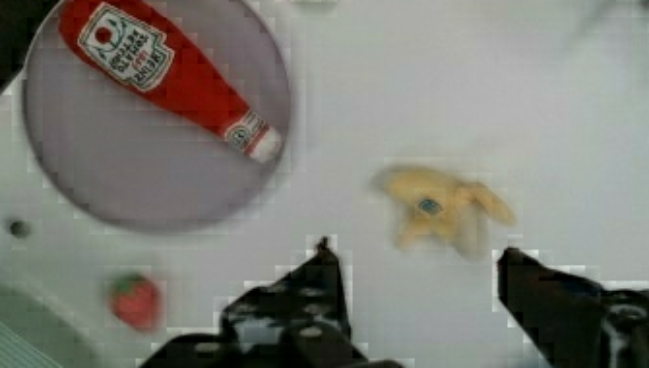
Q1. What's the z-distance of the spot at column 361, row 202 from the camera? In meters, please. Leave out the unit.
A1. 0.593

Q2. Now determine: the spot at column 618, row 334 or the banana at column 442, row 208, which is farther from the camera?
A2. banana at column 442, row 208

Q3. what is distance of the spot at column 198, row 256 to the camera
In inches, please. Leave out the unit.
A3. 22.9

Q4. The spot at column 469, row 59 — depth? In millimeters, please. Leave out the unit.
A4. 602

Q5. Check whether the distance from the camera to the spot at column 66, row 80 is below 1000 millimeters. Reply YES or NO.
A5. YES.

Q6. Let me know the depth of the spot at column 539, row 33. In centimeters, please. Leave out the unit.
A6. 60.7

